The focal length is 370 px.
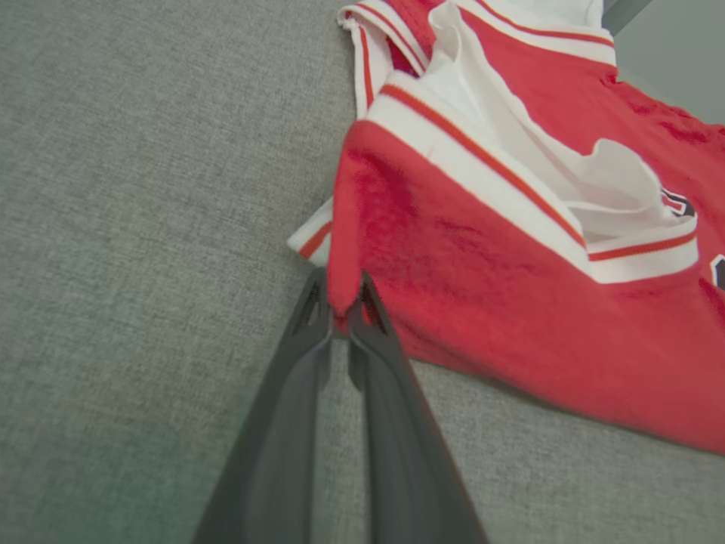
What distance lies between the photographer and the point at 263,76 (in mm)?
138

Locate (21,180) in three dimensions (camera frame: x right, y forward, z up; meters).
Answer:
(-0.097, 0.092, 0.026)

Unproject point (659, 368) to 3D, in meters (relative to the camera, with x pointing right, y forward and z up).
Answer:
(0.111, 0.146, -0.036)

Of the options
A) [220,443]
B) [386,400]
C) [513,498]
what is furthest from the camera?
[513,498]

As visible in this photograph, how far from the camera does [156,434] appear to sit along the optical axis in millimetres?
86

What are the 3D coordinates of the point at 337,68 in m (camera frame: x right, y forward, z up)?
(-0.011, 0.155, 0.089)

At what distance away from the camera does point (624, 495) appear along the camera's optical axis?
13.3 centimetres

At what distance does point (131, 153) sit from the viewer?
10.7cm

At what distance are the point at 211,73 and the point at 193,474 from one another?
0.133 m

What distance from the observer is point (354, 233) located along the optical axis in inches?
3.90

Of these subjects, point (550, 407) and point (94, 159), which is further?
point (550, 407)

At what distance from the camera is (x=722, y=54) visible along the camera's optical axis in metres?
0.550

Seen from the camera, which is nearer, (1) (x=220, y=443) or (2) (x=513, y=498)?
(1) (x=220, y=443)

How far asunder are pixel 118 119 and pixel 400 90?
0.090 meters

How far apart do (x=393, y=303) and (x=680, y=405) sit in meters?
0.123

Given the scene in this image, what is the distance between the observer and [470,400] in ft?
0.402

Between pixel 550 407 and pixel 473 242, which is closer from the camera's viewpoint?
pixel 473 242

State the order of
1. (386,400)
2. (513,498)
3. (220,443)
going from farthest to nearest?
(513,498) > (220,443) > (386,400)

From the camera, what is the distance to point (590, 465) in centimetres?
13.2

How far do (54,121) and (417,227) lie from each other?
0.382ft

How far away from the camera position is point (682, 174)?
22.5cm

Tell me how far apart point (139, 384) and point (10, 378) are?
0.029 m

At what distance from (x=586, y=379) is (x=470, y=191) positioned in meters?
0.080
